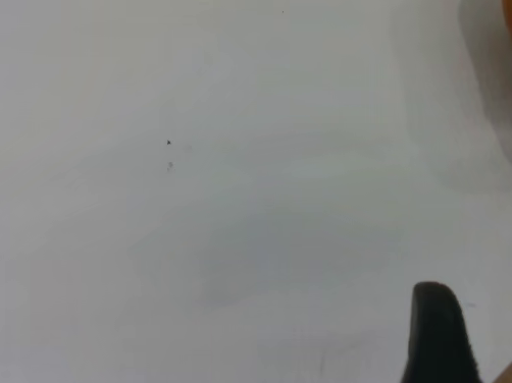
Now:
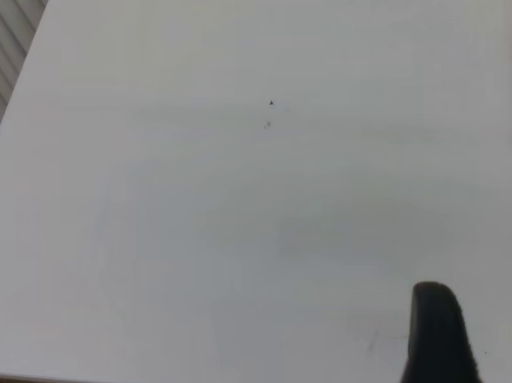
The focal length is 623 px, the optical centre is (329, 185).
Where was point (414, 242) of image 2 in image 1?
[342, 250]
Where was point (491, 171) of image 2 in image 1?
[399, 162]
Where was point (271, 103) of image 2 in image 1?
[169, 142]
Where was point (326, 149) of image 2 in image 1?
[235, 177]
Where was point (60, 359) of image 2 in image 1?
out of view
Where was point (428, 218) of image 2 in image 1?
[350, 222]
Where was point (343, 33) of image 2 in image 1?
[226, 57]
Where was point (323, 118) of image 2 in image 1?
[225, 147]
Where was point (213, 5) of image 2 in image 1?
[86, 57]
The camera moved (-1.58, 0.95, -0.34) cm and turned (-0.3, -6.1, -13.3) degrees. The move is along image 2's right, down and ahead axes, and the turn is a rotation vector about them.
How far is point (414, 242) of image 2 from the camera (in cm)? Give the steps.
Same point in image 1: (342, 250)
Lens distortion: small
With the camera's turn undone = (342, 250) rotated by (0.3, 6.1, 13.3) degrees = (393, 256)
Parallax in x = 393 − 414 = -21 px
Pixels from centre = 393 − 329 = 64 px
Depth = (focal length × move right − pixels from centre × move ahead) ÷ parallax = (623 × (-1.58) − 64 × (-0.34)) ÷ (-21) = (-984.34 − (-21.76)) ÷ (-21) = -962.58 ÷ (-21) = 45.8 cm
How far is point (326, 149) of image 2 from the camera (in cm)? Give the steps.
Same point in image 1: (235, 177)
Lens distortion: small
With the camera's turn undone = (235, 177) rotated by (0.3, 6.1, 13.3) degrees = (306, 160)
Parallax in x = 306 − 326 = -20 px
Pixels from centre = 306 − 329 = -23 px
Depth = (focal length × move right − pixels from centre × move ahead) ÷ parallax = (623 × (-1.58) − (-23) × (-0.34)) ÷ (-20) = (-984.34 − 7.82) ÷ (-20) = -992.16 ÷ (-20) = 49.6 cm
